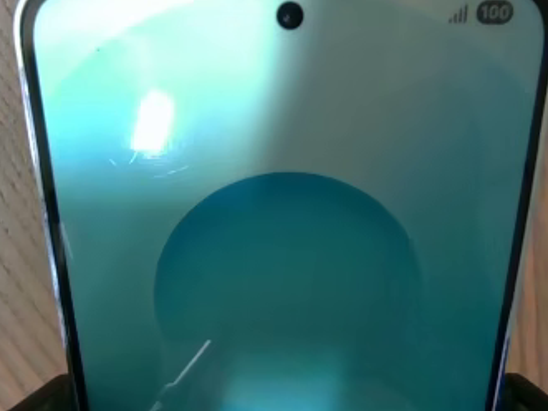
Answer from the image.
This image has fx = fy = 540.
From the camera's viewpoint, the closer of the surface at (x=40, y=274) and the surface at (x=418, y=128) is the surface at (x=418, y=128).
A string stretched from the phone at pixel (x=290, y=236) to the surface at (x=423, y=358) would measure 1.2 inches.
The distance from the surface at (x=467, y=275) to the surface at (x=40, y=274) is 6.2 inches.
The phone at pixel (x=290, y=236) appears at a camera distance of 3.1 inches.
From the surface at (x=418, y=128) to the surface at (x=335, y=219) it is 0.7 inches.
